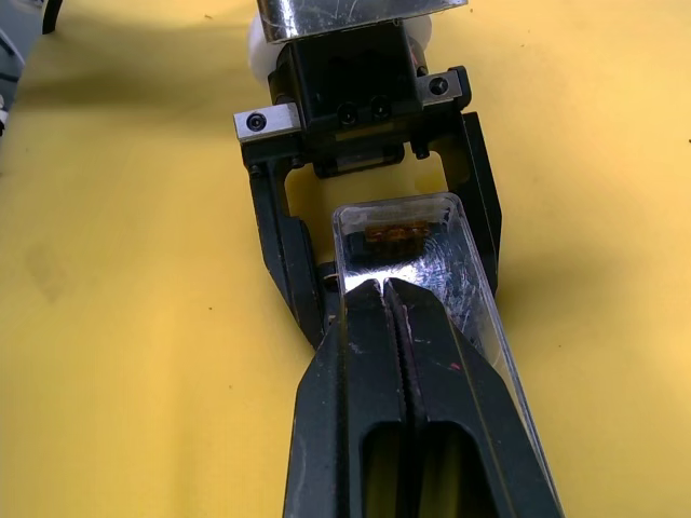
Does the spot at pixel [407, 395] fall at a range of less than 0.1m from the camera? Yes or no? yes
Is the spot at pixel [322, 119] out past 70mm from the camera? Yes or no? yes
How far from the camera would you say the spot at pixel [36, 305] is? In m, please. The spot at pixel [36, 305] sits about 0.157m away.
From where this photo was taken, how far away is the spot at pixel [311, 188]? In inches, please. The depth is 6.9in.
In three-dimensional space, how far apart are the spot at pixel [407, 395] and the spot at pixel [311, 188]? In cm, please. That's roughly 12.6cm.
